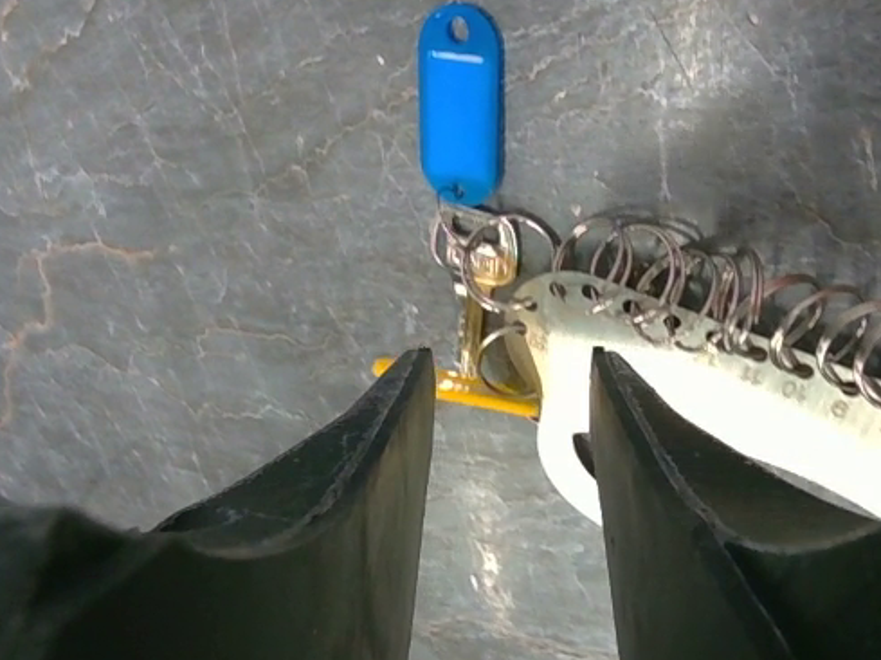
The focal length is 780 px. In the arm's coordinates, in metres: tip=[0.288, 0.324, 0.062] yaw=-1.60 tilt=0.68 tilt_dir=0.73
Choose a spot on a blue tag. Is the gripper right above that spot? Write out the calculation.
Blue tag: at (458, 36)
Going straight down, the gripper lands at: (596, 291)
Offset right in the image ~ -0.039 m
Offset up in the image ~ 0.055 m
Image right, in the arm's axes = (cos(yaw), sin(yaw)) = (cos(-1.60), sin(-1.60)) = (-0.029, -1.000)
Image up, in the arm's axes = (-sin(yaw), cos(yaw)) = (1.000, -0.029)
Move = offset right * image right + offset up * image up = -0.039 * (-0.029, -1.000) + 0.055 * (1.000, -0.029) = (0.056, 0.037) m
New position = tip + move = (0.288, 0.324) + (0.056, 0.037) = (0.344, 0.361) m
Distance to move = sqrt(0.056**2 + 0.037**2) = 0.067 m
Lined up (within 0.02 m)? 0.067 >= 0.02, so no
